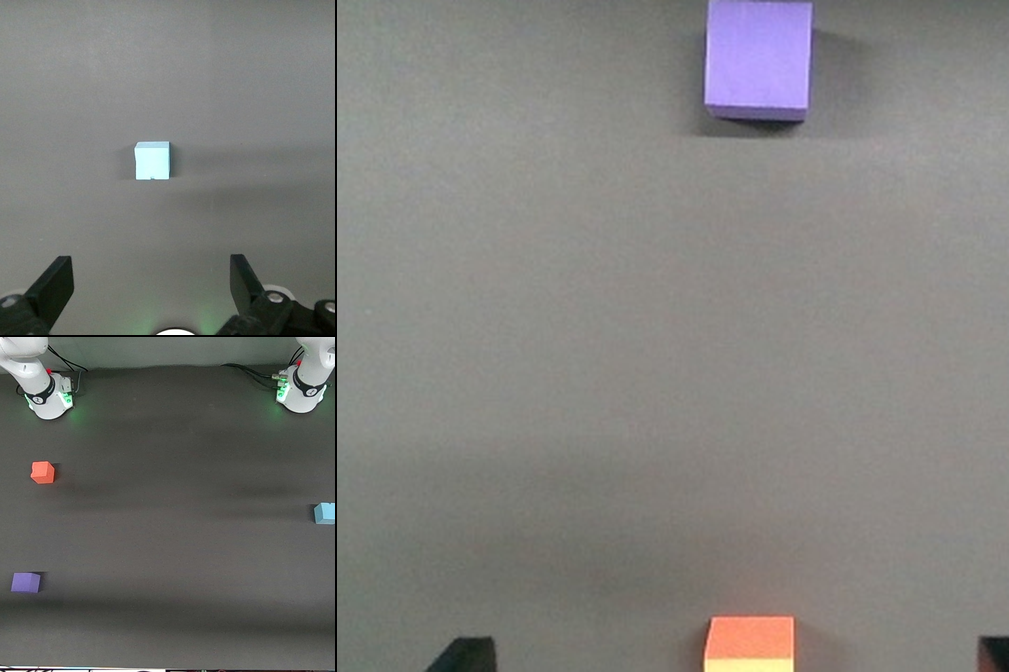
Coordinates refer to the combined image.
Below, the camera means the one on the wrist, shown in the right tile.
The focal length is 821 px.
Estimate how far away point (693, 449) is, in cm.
58.5
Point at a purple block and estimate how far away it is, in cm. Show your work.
Location: (755, 58)
Edges: (705, 58), (811, 63)
Size in the image = √((811 − 705)² + (63 − 58)²) = 106 px
Actual size ≈ 6.3 cm
Distance = focal length × actual size / size in the image = 821 × 6.3 / 106 = 48.8 cm
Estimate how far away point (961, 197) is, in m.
0.55
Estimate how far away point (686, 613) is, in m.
0.61
